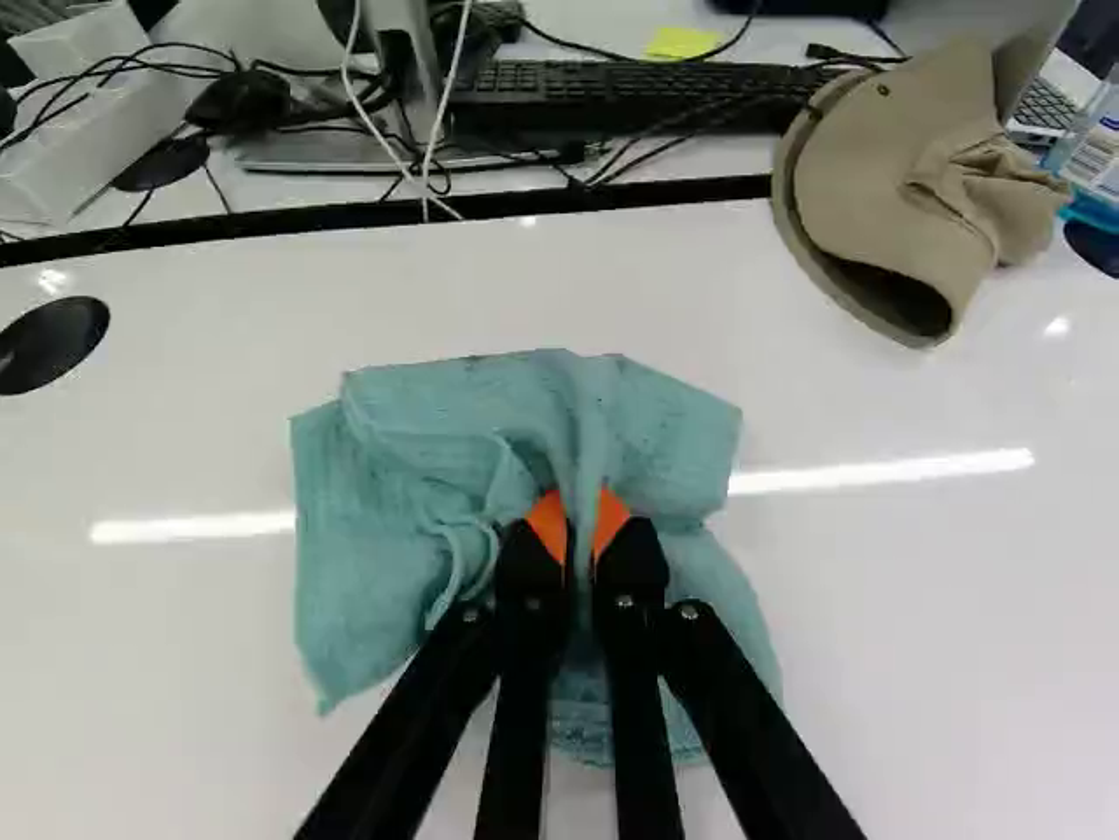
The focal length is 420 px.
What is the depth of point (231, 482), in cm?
22.0
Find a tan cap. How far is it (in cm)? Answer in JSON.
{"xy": [906, 193], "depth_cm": 31.6}
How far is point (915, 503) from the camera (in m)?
0.217
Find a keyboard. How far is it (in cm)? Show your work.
Position in the image: (514, 97)
Edges: (451, 98), (806, 101)
Apparent size = sqrt((806 - 451)**2 + (101 - 98)**2) = 355 px
Actual size ~ 31.7 cm
Distance = focal length * actual size / apparent size = 420 * 31.7 / 355 = 37.5 cm
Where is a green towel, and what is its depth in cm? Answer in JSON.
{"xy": [432, 454], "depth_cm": 19.8}
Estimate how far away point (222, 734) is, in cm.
16.3
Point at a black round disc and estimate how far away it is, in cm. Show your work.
Position in the image: (177, 158)
Edges: (116, 187), (205, 143)
Apparent size = sqrt((205 - 116)**2 + (187 - 143)**2) = 99 px
Actual size ~ 8.7 cm
Distance = focal length * actual size / apparent size = 420 * 8.7 / 99 = 36.9 cm
